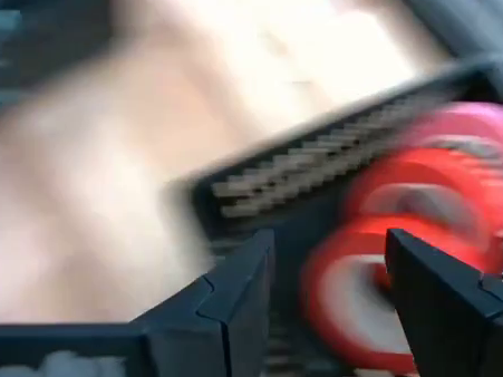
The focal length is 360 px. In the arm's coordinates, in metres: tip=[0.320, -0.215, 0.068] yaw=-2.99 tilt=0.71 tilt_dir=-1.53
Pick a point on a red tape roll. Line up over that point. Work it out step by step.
Red tape roll: pixel (351, 316)
Going straight down, the gripper lands at: (318, 267)
Error right in the picture ≈ 0.014 m
Error up in the picture ≈ -0.019 m
Picture right, in the arm's axes = (cos(yaw), sin(yaw)) = (cos(-2.99), sin(-2.99)) = (-0.989, -0.151)
Picture up, in the arm's axes = (-sin(yaw), cos(yaw)) = (0.151, -0.989)
Move = error right × picture right + error up × picture up = 0.014 × (-0.989, -0.151) + (-0.019) × (0.151, -0.989) = (-0.017, 0.017) m
Target = tip + move = (0.320, -0.215) + (-0.017, 0.017) = (0.303, -0.198) m
Length of the move = √((-0.017)² + 0.017²) = 0.024 m
Already lined up (within 0.02 m)? 0.024 ≥ 0.02, so no
